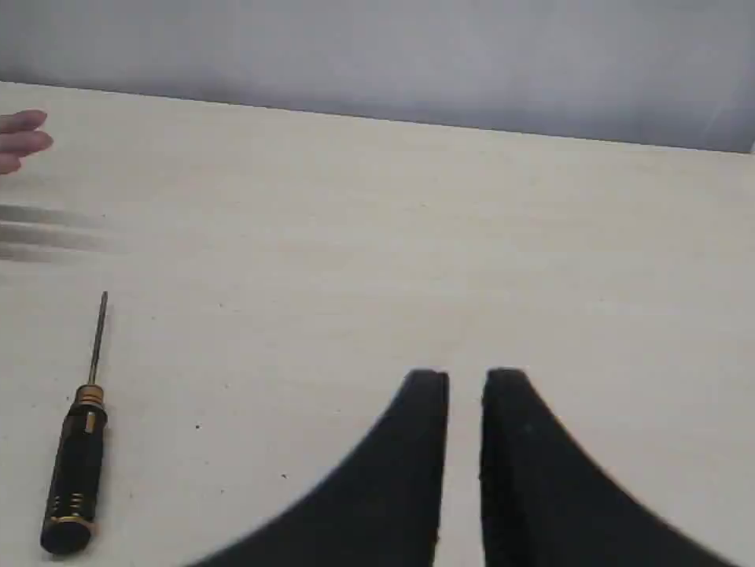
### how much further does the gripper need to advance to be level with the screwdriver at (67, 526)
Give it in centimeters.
11.1 centimeters

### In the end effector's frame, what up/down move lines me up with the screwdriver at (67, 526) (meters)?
0.123 meters down

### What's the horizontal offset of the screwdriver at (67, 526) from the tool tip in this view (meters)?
0.152 meters left

